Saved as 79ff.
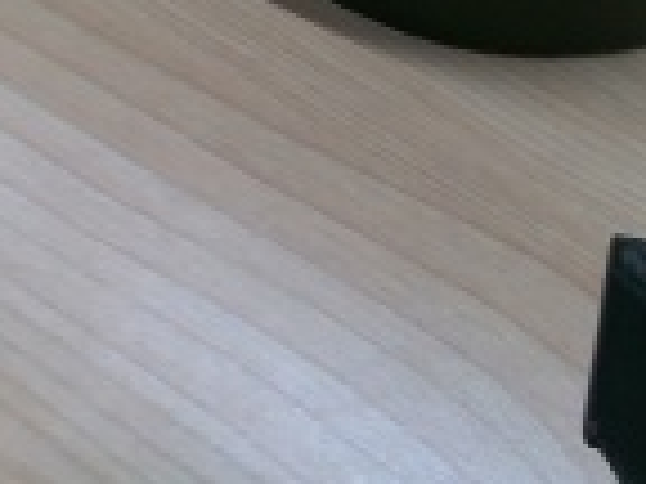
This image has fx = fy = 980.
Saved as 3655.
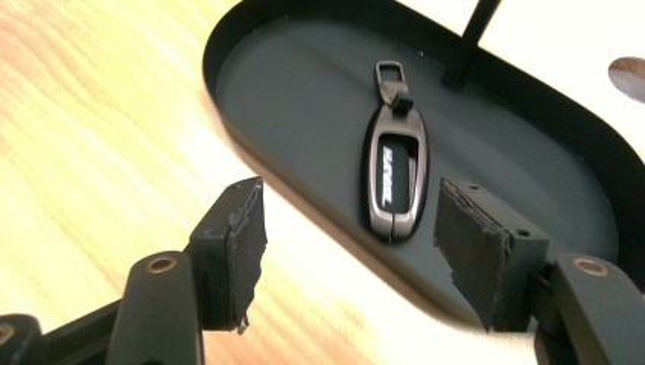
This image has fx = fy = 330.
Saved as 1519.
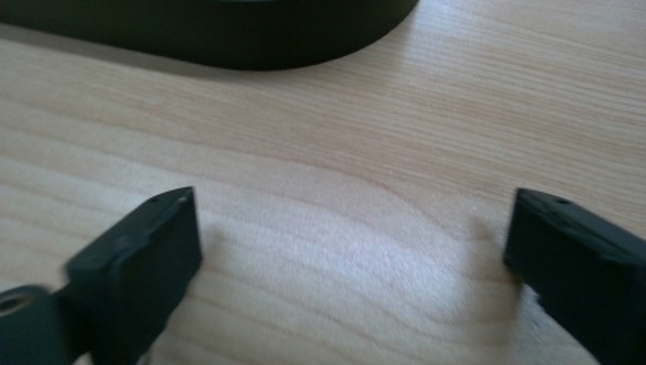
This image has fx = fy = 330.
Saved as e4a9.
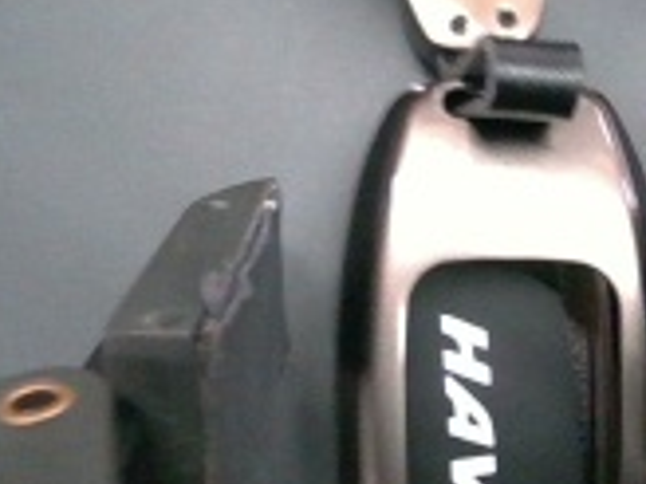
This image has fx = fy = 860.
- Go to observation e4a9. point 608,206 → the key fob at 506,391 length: 0.9 inches.
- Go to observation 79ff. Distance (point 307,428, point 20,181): 2.9 inches.
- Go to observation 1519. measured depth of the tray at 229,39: 4.6 inches.
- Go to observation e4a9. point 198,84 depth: 5.0 inches.
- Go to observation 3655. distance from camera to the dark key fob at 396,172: 7.9 inches.
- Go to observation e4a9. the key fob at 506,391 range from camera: 3.4 inches.
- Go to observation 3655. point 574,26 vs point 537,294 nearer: Point 537,294.
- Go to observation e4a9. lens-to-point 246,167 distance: 4.9 inches.
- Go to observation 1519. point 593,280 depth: 2.4 inches.
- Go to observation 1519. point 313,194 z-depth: 4.3 inches.
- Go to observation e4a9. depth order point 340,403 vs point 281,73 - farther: Point 281,73.
